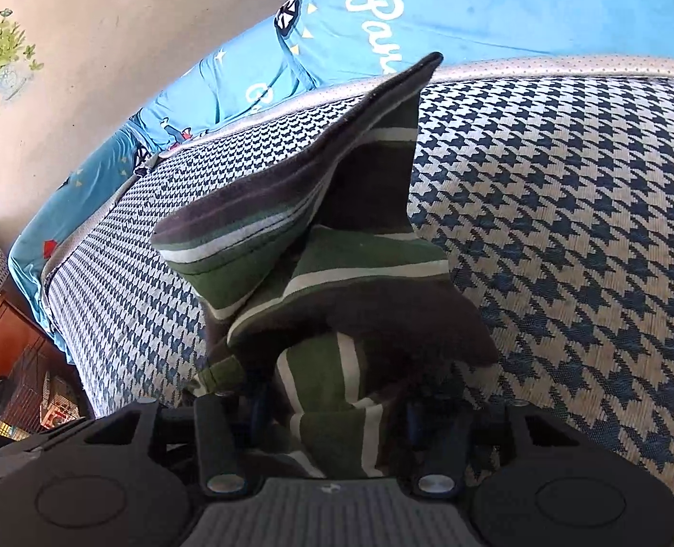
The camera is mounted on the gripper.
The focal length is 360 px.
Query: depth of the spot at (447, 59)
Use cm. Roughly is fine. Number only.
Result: 37
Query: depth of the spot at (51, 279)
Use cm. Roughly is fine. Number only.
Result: 72
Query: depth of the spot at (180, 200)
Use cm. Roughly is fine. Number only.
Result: 54
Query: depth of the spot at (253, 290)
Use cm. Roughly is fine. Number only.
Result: 12
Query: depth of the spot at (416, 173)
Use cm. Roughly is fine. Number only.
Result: 27
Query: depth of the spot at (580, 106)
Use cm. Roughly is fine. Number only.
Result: 22
